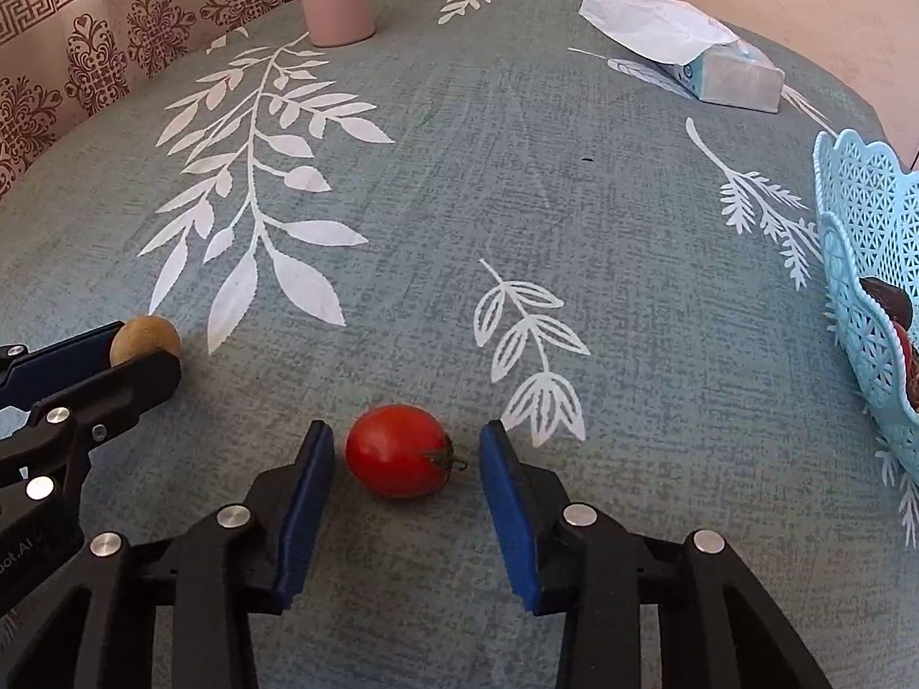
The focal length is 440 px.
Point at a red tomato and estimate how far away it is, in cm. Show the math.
Location: (397, 450)
Edges: (347, 460), (451, 442)
Apparent span = √((451 − 347)² + (460 − 442)²) = 106 px
Real span ≈ 2.7 cm
Depth = focal length × real span ÷ apparent span = 440 × 2.7 ÷ 106 = 11.2 cm
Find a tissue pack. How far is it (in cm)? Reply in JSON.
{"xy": [728, 75], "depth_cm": 21.5}
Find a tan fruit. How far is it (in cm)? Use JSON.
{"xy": [147, 334], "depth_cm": 13.1}
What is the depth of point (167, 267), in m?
0.188
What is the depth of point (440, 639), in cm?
9.1
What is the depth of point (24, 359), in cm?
10.6
